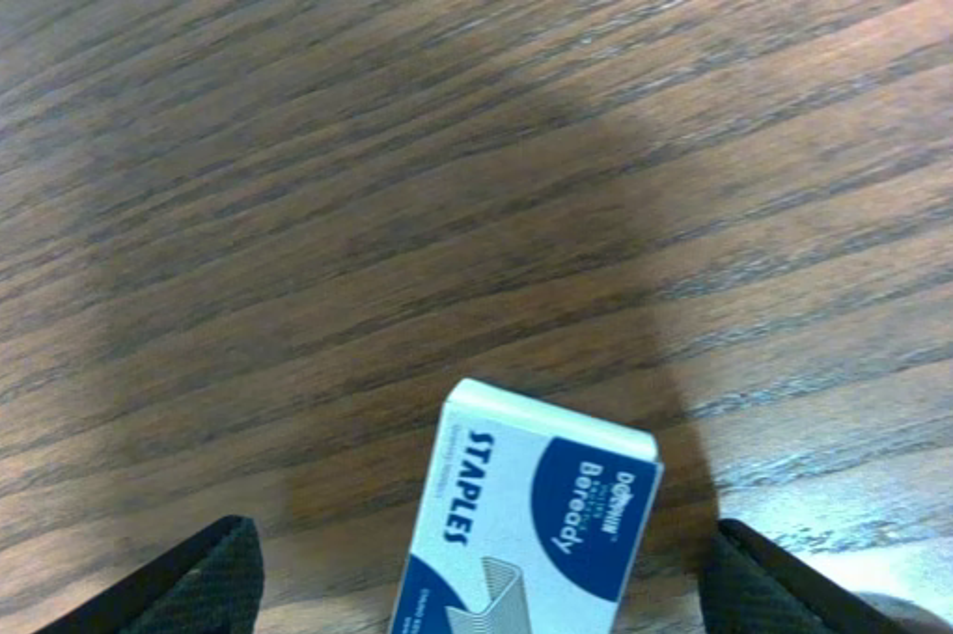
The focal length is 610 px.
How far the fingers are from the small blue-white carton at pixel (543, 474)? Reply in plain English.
Distance is 2.1 centimetres.
